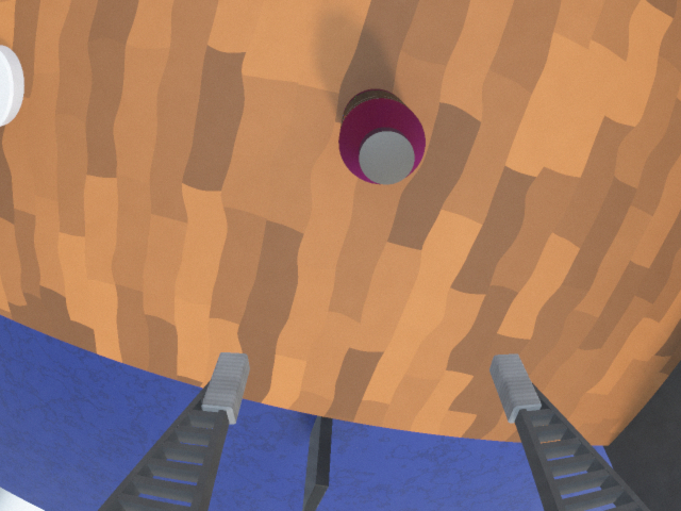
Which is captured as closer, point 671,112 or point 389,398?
point 671,112

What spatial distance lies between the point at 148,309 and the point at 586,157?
19.08 inches

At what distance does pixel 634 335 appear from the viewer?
42.6cm

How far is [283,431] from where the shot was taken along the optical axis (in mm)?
1844

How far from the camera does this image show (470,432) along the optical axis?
509 millimetres

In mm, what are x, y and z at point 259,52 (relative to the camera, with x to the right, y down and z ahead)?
(-66, -165, 298)

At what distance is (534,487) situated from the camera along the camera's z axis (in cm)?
213.4

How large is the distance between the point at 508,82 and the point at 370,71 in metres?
0.116

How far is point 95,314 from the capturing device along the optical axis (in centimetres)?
43.3

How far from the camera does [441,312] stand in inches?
16.21

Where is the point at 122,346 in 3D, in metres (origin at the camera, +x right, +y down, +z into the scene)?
(-0.275, 0.115, 0.455)

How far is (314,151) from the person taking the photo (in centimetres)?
33.8

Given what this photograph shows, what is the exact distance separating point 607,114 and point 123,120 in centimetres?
44.7

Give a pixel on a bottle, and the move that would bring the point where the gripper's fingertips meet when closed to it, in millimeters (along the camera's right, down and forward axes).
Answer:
(384,142), offset (13, -95, 82)

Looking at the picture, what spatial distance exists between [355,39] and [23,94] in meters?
0.339

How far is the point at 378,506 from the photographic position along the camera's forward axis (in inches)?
86.81
